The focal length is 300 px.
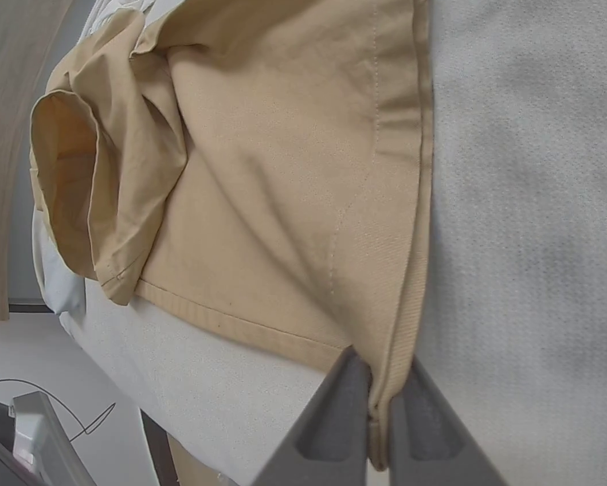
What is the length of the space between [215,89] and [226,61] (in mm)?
20

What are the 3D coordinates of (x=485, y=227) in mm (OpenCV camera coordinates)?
(63, -4, 91)

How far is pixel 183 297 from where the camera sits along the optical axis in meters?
0.193

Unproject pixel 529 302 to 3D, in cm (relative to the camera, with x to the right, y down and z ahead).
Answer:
(7.4, 2.3, 8.2)

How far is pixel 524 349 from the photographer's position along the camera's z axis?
0.275 feet

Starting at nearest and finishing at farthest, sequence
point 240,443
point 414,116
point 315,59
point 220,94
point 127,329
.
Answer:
point 414,116 < point 315,59 < point 220,94 < point 240,443 < point 127,329

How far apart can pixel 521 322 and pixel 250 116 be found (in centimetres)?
15.0

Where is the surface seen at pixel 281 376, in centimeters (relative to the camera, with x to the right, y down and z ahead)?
(-1.3, 6.9, 15.3)

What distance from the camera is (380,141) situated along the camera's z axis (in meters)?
0.109

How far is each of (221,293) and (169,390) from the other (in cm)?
13.3

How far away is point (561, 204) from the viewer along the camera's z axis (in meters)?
0.073

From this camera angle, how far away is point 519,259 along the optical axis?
84 millimetres

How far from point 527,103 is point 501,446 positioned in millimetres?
130

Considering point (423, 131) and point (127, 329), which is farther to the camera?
point (127, 329)

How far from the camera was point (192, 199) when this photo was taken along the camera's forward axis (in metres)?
0.190

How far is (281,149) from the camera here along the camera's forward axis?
0.129 metres

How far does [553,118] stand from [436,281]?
73 millimetres

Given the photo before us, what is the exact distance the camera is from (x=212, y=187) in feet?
0.584

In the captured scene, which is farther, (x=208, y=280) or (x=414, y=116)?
(x=208, y=280)

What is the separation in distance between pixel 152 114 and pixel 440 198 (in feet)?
0.626

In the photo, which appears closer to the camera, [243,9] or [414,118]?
[414,118]

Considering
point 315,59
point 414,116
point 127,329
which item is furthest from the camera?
point 127,329

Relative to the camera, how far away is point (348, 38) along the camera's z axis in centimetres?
11.3
